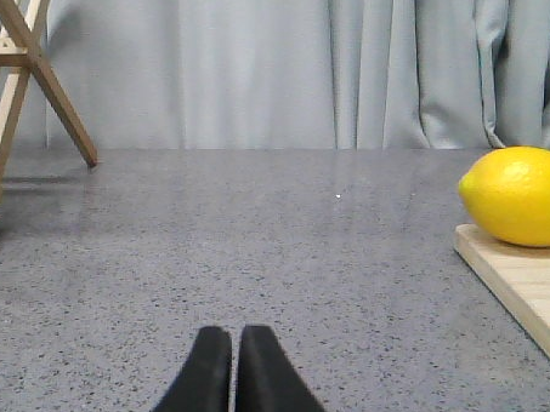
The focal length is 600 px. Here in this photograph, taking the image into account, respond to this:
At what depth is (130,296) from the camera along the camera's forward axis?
375mm

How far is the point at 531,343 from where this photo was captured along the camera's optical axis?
1.088ft

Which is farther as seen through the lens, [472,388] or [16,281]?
[16,281]

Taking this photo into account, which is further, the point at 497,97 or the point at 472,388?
the point at 497,97

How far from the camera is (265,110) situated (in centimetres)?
75.7

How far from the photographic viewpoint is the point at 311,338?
33.2cm

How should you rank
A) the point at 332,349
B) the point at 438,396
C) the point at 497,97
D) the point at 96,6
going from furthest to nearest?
1. the point at 497,97
2. the point at 96,6
3. the point at 332,349
4. the point at 438,396

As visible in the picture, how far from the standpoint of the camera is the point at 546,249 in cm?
40.8

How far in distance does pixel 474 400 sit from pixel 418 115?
1.735 ft

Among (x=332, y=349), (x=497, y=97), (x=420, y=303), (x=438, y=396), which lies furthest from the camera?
(x=497, y=97)

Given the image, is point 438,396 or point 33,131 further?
point 33,131

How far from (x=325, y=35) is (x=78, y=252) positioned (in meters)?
0.435

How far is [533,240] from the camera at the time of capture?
39.2cm

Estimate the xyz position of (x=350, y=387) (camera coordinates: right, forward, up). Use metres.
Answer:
(0.036, 0.291, -0.087)

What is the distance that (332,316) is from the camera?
1.162ft

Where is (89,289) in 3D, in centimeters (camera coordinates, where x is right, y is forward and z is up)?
(-12.1, 38.6, -5.4)

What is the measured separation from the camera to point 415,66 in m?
0.740

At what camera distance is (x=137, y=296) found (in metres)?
0.376

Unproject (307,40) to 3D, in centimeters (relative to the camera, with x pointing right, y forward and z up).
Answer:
(3.9, 72.7, 20.1)

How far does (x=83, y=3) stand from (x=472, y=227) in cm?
51.4

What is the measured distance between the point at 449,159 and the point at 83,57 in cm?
45.6

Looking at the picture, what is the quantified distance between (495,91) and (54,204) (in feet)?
1.755

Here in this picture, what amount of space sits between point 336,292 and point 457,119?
17.66 inches
